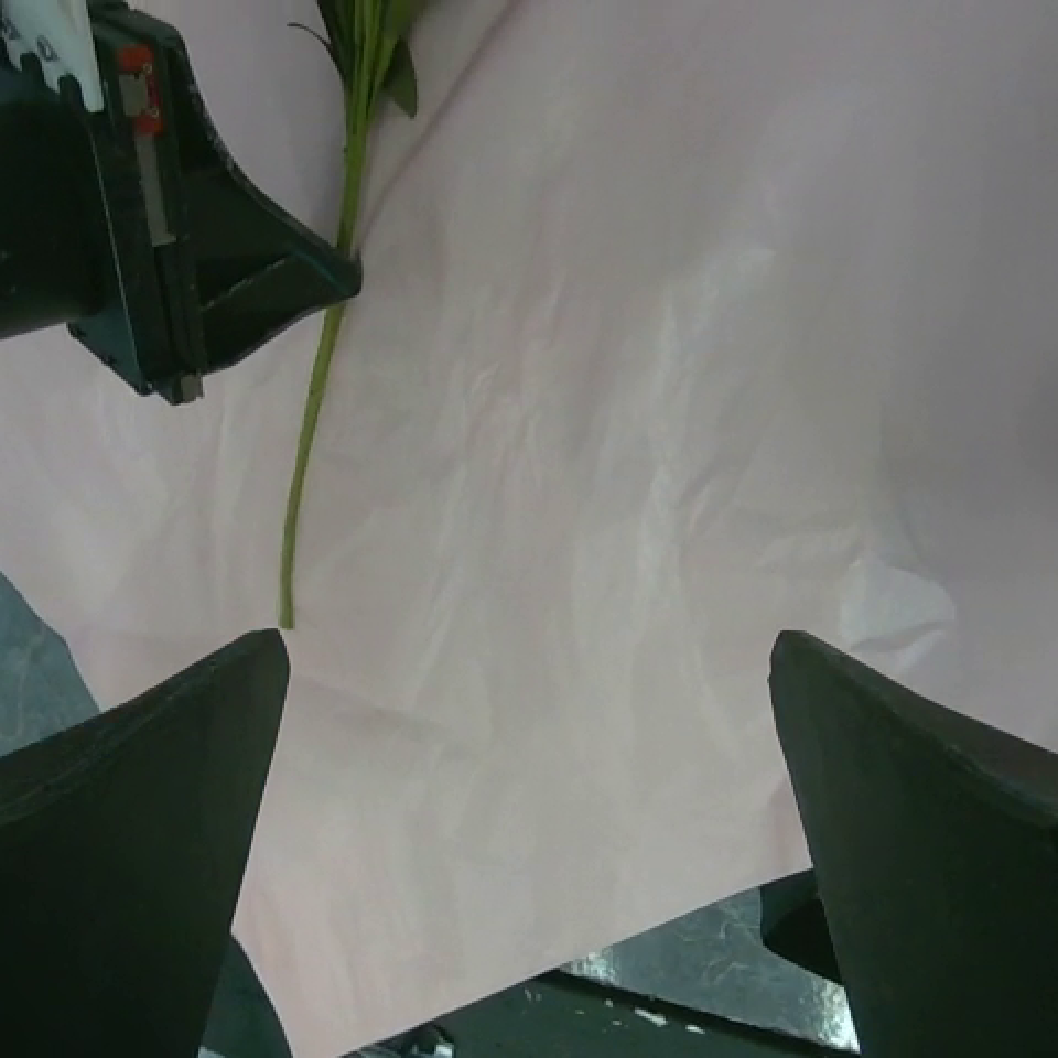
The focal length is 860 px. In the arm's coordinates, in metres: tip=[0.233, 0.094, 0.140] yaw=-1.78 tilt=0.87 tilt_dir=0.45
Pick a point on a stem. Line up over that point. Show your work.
Stem: pixel (309, 441)
Where the gripper would land: (777, 530)
Error right in the picture ≈ -0.204 m
Error up in the picture ≈ 0.013 m
Picture right, in the arm's axes = (cos(yaw), sin(yaw)) = (cos(-1.78), sin(-1.78)) = (-0.208, -0.978)
Picture up, in the arm's axes = (-sin(yaw), cos(yaw)) = (0.978, -0.208)
Move = error right × picture right + error up × picture up = -0.204 × (-0.208, -0.978) + 0.013 × (0.978, -0.208) = (0.055, 0.197) m
Target = tip + move = (0.233, 0.094) + (0.055, 0.197) = (0.288, 0.291) m
Length of the move = √(0.055² + 0.197²) = 0.205 m
Lined up already (within 0.02 m)? 0.205 ≥ 0.02, so no
